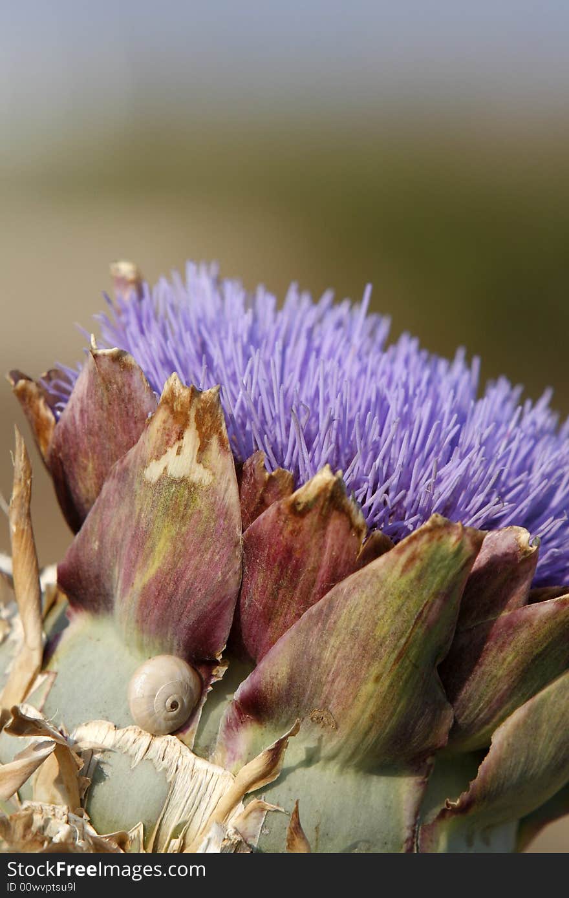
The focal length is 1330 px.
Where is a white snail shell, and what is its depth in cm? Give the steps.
Location: (163, 693)
Opposite edges: (147, 732), (180, 658)
Size in pixels = sqrt((180 - 147)^2 + (732 - 658)^2) = 81 px
Actual size ≈ 1.3 cm
Depth = focal length * actual size / size in pixels = 1330 * 1.3 / 81 = 21.3 cm
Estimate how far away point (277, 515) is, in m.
0.21
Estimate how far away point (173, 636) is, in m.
0.22
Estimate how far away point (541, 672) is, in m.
0.22
